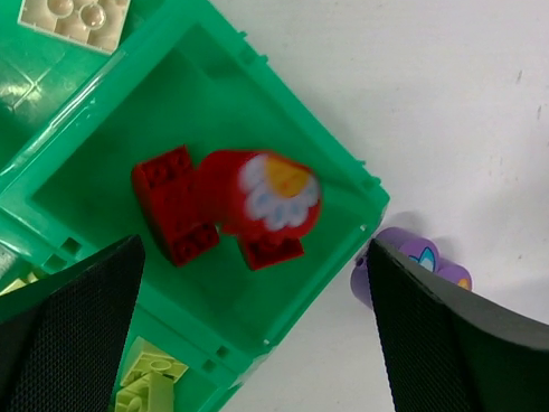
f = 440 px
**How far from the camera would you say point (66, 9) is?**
21.9 centimetres

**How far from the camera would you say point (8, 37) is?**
22.7 centimetres

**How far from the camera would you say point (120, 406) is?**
26.3 centimetres

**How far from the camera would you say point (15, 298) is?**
9.2 centimetres

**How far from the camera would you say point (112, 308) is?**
12.2 centimetres

